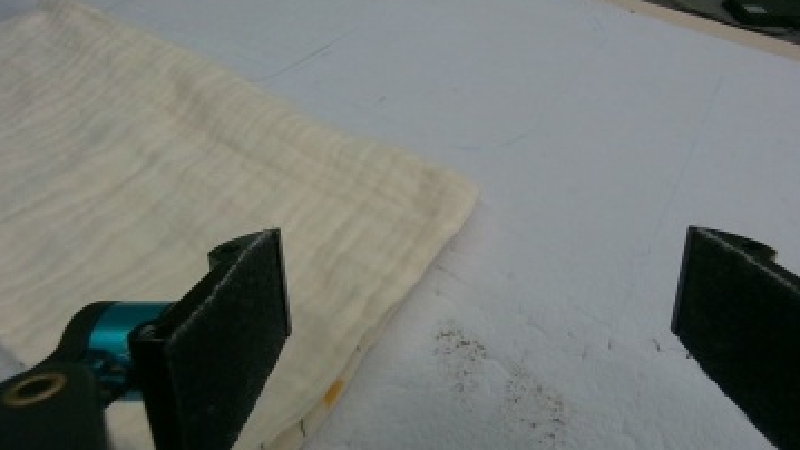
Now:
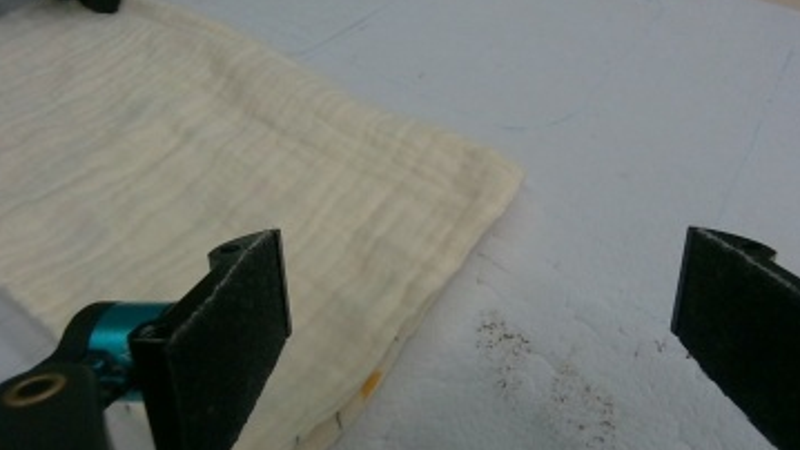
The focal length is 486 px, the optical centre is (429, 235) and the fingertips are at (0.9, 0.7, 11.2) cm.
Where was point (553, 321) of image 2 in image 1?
[507, 328]
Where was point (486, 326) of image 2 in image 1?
[444, 334]
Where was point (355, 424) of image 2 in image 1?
[319, 431]
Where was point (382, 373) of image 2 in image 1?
[344, 381]
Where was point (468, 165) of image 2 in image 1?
[426, 184]
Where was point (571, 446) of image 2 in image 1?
[524, 443]
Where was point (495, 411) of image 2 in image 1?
[453, 413]
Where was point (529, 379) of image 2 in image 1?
[484, 382]
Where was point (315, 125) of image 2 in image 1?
[280, 148]
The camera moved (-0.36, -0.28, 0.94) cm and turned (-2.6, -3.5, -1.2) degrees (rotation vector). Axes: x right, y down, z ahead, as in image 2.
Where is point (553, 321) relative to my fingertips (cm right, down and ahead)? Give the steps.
In image 1: (507, 328)
Lens distortion: small
With the camera's turn undone = (507, 328) rotated by (2.6, 3.5, 1.2) degrees = (535, 308)
Shift in x = 535 - 553 = -18 px
Pixels from centre = 535 - 429 = 106 px
Depth = (focal length * move right - pixels from centre * move ahead) / shift = (486 * (-0.36) - 106 * 0.94) / (-18) = (-174.96 - 99.64) / (-18) = -274.6 / (-18) = 15.3 cm
Right of the camera = (x - centre x) * depth / focal length = (553 - 429) * 15.3 / 486 = 3.9 cm
Down from the camera = (y - centre y) * depth / focal length = (321 - 235) * 15.3 / 486 = 2.7 cm
Offset = (right, down, depth) - fingertips = (3.9, 2.7, 15.3) - (0.9, 0.7, 11.2) = (3.0, 2.0, 4.1) cm
Between the fingers? no
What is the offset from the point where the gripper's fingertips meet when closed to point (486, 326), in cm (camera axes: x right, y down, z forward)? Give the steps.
In image 1: (444, 334)
Lens distortion: small
With the camera's turn undone = (444, 334) rotated by (2.6, 3.5, 1.2) degrees = (472, 312)
Shift in x = 472 - 486 = -14 px
Pixels from centre = 472 - 429 = 43 px
Depth = (focal length * move right - pixels from centre * move ahead) / shift = (486 * (-0.36) - 43 * 0.94) / (-14) = (-174.96 - 40.42) / (-14) = -215.38 / (-14) = 15.4 cm
Right of the camera = (x - centre x) * depth / focal length = (486 - 429) * 15.4 / 486 = 1.8 cm
Down from the camera = (y - centre y) * depth / focal length = (326 - 235) * 15.4 / 486 = 2.9 cm
Offset = (right, down, depth) - fingertips = (1.8, 2.9, 15.4) - (0.9, 0.7, 11.2) = (0.9, 2.2, 4.2) cm
Between the fingers? no
